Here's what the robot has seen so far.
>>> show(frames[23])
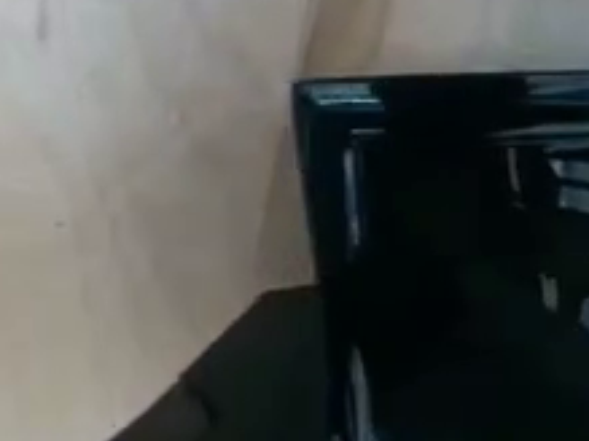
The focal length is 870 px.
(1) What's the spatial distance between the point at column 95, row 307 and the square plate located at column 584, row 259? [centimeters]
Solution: 5.9 cm
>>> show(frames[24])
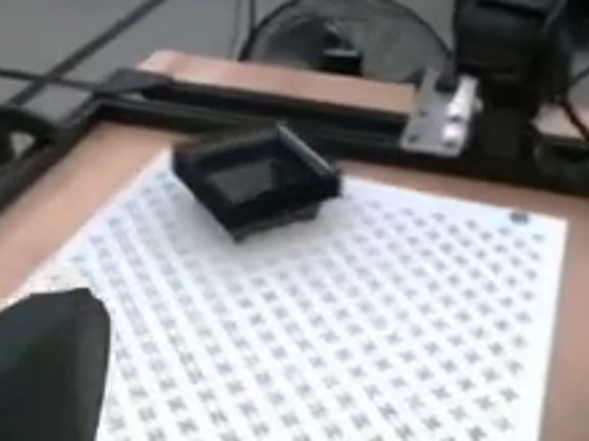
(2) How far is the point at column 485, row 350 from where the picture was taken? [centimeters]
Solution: 35.4 cm
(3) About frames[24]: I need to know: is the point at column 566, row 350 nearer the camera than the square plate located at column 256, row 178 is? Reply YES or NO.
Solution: NO
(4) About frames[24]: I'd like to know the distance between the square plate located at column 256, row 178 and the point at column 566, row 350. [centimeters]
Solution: 26.0 cm
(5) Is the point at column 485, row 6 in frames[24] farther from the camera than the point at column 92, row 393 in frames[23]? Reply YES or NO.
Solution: YES
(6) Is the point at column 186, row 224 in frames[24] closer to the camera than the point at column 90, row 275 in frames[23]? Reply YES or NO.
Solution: NO
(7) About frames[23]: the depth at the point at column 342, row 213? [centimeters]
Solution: 10.0 cm
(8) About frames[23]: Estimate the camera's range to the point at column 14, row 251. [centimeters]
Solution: 10.5 cm
